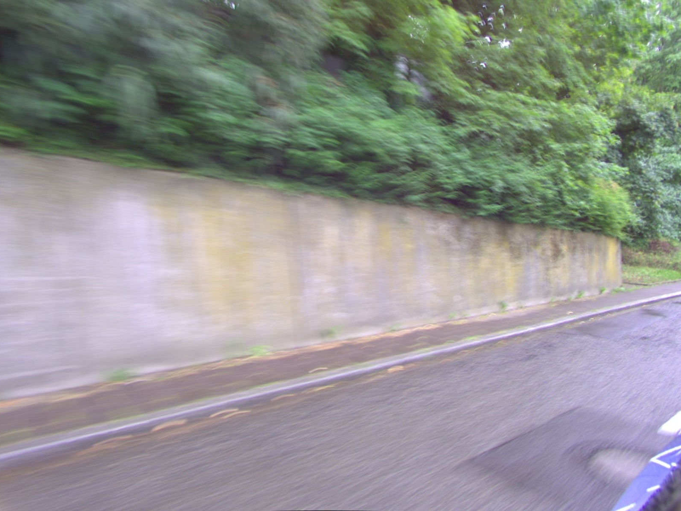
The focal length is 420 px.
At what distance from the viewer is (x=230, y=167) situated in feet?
18.1

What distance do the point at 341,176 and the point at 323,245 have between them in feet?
3.90

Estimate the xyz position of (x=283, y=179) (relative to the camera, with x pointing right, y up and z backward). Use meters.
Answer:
(-0.83, 1.06, -6.08)

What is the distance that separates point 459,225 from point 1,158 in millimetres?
7340

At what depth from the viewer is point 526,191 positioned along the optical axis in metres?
8.99

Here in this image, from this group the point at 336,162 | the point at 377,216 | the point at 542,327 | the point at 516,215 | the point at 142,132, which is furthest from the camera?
the point at 516,215

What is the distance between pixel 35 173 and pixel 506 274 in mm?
8909

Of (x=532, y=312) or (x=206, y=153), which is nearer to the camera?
(x=206, y=153)

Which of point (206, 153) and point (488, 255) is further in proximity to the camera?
point (488, 255)

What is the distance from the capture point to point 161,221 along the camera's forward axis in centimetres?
482

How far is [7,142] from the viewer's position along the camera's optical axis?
4.01 meters

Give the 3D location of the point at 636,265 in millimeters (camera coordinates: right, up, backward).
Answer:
(13928, -428, -20455)

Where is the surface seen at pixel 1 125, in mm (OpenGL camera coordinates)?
(-3228, 1191, -3893)

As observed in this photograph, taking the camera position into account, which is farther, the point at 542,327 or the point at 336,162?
the point at 542,327

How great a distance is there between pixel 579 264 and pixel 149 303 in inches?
458

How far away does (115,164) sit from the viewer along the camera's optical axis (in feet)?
14.6

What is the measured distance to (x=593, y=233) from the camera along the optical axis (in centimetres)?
1289

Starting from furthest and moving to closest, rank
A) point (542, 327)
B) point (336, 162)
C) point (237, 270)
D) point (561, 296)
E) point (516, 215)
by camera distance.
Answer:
point (561, 296)
point (516, 215)
point (542, 327)
point (336, 162)
point (237, 270)

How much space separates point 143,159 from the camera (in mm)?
4737

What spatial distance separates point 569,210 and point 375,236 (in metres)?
7.17

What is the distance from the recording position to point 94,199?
4.40 meters

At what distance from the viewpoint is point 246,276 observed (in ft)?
18.1

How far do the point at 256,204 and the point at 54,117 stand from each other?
7.93ft
